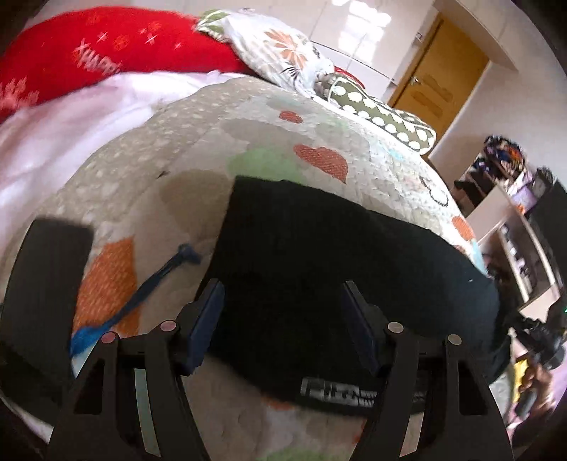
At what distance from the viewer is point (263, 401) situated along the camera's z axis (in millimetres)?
103

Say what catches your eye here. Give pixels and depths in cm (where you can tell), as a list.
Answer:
- red blanket (124, 46)
- blue drawstring (141, 294): 11.6 cm
- patchwork quilt (283, 142): 30.9 cm
- door (439, 78)

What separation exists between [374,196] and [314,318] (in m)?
0.230

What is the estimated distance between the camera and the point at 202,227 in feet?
0.560

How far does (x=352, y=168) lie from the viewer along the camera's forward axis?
33.2 centimetres

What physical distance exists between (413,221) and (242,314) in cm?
29.3

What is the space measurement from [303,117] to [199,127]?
214mm

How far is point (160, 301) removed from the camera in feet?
0.398

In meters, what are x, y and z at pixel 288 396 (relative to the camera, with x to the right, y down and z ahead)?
(0.005, 0.099, 0.104)

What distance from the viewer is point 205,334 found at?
3.18 inches

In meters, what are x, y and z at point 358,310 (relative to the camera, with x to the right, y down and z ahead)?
(0.034, 0.034, 0.088)

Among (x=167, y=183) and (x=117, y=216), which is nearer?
(x=117, y=216)

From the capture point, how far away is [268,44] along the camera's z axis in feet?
1.383

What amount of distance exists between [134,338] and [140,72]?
580 millimetres

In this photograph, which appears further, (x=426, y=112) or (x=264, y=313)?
(x=426, y=112)

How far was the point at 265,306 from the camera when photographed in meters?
0.132

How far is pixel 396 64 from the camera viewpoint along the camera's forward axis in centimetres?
136.2

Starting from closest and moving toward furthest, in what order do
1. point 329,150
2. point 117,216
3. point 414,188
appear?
point 117,216 < point 329,150 < point 414,188
